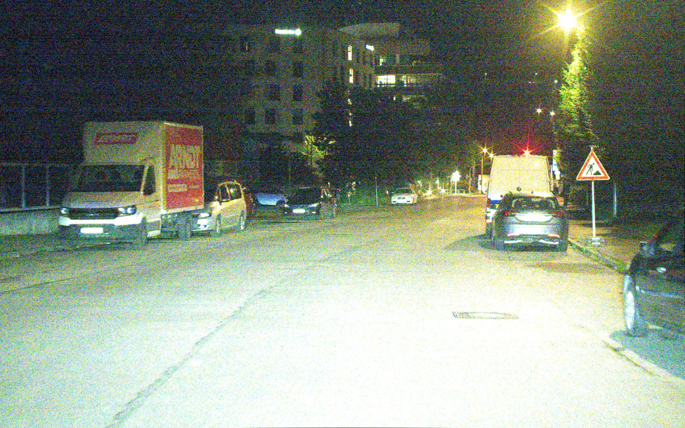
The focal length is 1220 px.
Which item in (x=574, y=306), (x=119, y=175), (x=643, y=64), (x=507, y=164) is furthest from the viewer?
(x=643, y=64)

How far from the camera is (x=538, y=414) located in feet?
28.0

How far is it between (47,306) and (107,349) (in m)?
4.35

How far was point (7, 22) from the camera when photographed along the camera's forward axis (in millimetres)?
39112

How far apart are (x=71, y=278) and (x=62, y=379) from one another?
10.9 m

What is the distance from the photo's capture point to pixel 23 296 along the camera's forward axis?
1708 centimetres

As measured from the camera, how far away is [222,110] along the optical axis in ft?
135

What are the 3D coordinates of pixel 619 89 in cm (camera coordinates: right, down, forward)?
(889, -381, 3892)

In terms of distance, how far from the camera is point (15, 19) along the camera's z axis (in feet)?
130

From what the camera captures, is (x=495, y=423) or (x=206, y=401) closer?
(x=495, y=423)

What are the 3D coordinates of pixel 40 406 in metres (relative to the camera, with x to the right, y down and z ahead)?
(-2.13, 1.39, 8.69)

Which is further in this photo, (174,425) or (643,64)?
(643,64)

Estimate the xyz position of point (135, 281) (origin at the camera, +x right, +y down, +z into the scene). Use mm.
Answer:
(-3295, 1145, 19648)

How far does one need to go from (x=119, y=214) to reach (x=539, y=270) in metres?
10.8

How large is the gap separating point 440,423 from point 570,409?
3.64 ft

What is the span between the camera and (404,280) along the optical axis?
2014cm

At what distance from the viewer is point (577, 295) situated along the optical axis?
18142 mm

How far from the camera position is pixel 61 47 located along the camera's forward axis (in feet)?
127

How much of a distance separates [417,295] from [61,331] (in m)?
6.04

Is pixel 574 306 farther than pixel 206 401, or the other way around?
pixel 574 306

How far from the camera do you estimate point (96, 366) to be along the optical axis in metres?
10.8

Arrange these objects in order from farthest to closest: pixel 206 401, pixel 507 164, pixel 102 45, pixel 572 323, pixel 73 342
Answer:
pixel 102 45
pixel 507 164
pixel 572 323
pixel 73 342
pixel 206 401

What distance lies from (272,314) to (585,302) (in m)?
4.62
